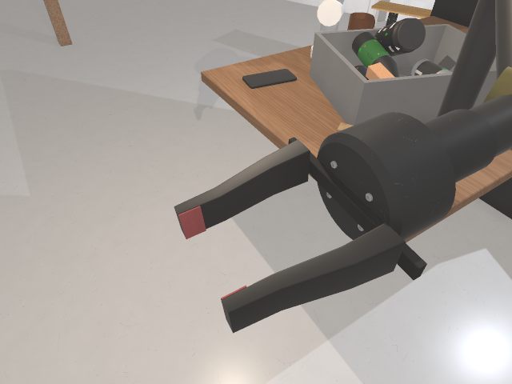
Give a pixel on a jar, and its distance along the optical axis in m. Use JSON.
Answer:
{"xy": [402, 36], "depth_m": 0.846}

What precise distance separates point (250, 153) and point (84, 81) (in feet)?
4.428

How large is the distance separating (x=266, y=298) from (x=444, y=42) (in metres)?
1.101

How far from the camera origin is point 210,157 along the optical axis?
1744 millimetres

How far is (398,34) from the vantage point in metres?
0.844

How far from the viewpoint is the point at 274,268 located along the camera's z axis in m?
1.270

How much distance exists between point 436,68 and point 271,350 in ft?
2.936

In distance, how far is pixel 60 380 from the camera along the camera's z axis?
0.985 meters

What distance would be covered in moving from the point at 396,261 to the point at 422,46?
1.024m

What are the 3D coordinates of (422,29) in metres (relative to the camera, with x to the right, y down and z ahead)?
(0.404, -0.395, 0.850)

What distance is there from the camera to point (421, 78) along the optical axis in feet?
2.433

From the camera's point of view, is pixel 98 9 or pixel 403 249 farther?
pixel 98 9

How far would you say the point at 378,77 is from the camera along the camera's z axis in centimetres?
78.3

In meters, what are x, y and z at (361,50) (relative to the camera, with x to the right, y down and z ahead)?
(0.270, -0.362, 0.899)

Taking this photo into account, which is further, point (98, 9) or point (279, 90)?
point (98, 9)

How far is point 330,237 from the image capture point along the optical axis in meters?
1.381

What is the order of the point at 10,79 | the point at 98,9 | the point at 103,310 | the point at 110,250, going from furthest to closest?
the point at 98,9, the point at 10,79, the point at 110,250, the point at 103,310

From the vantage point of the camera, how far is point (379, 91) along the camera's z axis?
74.0 centimetres
